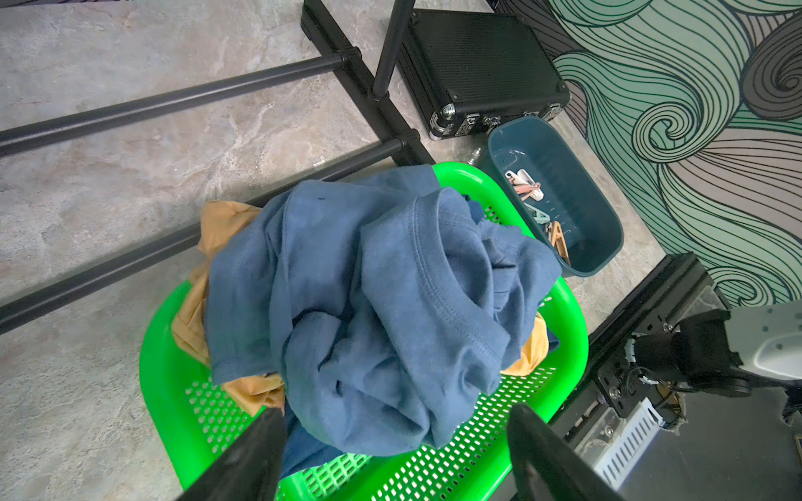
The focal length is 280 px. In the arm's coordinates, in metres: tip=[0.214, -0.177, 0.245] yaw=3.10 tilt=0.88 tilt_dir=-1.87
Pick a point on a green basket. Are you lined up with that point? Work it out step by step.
Green basket: at (160, 347)
Going straight down, the gripper lands at: (348, 393)
Gap right in the picture ≈ -0.133 m
Gap up in the picture ≈ 0.029 m
Picture right, in the arm's axes = (cos(yaw), sin(yaw)) = (cos(3.10), sin(3.10)) = (-0.999, 0.042)
Picture up, in the arm's axes = (-sin(yaw), cos(yaw)) = (-0.042, -0.999)
Move = gap right × picture right + gap up × picture up = -0.133 × (-0.999, 0.042) + 0.029 × (-0.042, -0.999) = (0.132, -0.035) m
Target = tip + move = (0.214, -0.177) + (0.132, -0.035) = (0.346, -0.212) m
Length of the move = √(0.132² + (-0.035)²) = 0.137 m
Lined up (within 0.02 m)? 0.137 ≥ 0.02, so no
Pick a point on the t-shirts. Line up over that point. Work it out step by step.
T-shirts: at (369, 281)
Going straight down, the gripper lands at: (348, 393)
Gap right in the picture ≈ 0.005 m
Gap up in the picture ≈ 0.067 m
Picture right, in the arm's axes = (cos(yaw), sin(yaw)) = (cos(3.10), sin(3.10)) = (-0.999, 0.042)
Picture up, in the arm's axes = (-sin(yaw), cos(yaw)) = (-0.042, -0.999)
Move = gap right × picture right + gap up × picture up = 0.005 × (-0.999, 0.042) + 0.067 × (-0.042, -0.999) = (-0.008, -0.067) m
Target = tip + move = (0.214, -0.177) + (-0.008, -0.067) = (0.206, -0.244) m
Length of the move = √((-0.008)² + (-0.067)²) = 0.067 m
Already lined up (within 0.02 m)? 0.067 ≥ 0.02, so no
